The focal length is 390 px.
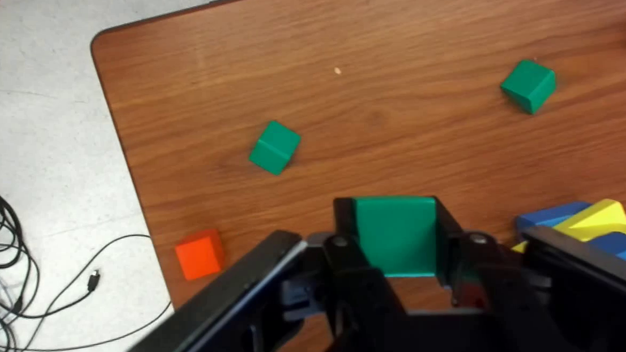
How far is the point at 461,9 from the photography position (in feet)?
1.06

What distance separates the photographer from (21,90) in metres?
1.06

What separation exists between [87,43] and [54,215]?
47.8 cm

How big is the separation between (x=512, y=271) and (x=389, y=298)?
0.04 m

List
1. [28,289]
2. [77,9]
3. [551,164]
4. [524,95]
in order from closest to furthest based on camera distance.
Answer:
[524,95] → [551,164] → [77,9] → [28,289]

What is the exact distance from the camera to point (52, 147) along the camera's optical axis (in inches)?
42.72

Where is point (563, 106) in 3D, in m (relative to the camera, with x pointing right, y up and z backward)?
(0.218, 0.061, -0.336)

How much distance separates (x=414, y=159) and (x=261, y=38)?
0.16 metres

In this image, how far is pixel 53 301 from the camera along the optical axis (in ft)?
3.74

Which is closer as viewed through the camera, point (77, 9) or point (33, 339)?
point (77, 9)

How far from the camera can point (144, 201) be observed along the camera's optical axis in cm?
34.3

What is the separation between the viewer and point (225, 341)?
0.09 meters

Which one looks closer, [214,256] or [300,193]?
[214,256]

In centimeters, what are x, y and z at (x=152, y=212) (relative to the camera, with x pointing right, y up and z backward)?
(-13.9, -3.2, -34.5)

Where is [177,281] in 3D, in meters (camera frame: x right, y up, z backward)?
(-0.121, -0.095, -0.355)

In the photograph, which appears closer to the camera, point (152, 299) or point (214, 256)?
point (214, 256)

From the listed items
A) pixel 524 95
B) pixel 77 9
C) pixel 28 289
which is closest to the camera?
pixel 524 95

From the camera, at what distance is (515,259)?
4.86 inches

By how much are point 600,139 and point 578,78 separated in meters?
0.06

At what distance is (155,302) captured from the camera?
1143 mm

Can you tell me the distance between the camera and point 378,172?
0.34m

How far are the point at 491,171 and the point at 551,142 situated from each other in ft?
0.19

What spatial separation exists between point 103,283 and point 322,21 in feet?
3.61
